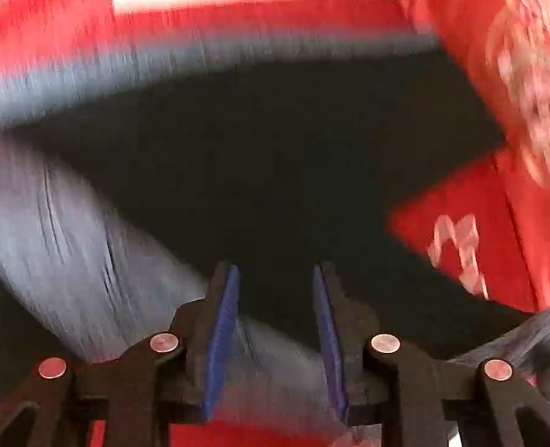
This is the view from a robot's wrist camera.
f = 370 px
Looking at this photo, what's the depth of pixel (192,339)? 8.3 cm
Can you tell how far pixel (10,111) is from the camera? 16.8 cm
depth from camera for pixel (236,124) 21.7 cm
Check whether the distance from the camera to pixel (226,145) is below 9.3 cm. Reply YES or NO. NO
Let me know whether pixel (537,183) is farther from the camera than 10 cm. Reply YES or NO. YES
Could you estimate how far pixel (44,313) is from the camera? 15.9 cm
